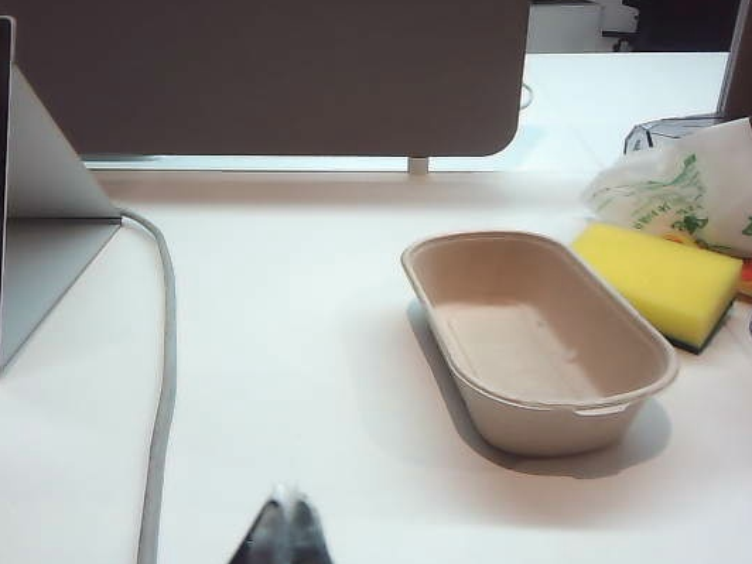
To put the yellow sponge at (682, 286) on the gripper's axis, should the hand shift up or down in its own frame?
down
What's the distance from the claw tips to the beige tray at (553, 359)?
32.3 cm
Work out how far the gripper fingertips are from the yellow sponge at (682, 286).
37.2 cm
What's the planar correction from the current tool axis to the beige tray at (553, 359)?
13.1 cm right, 17.1 cm down
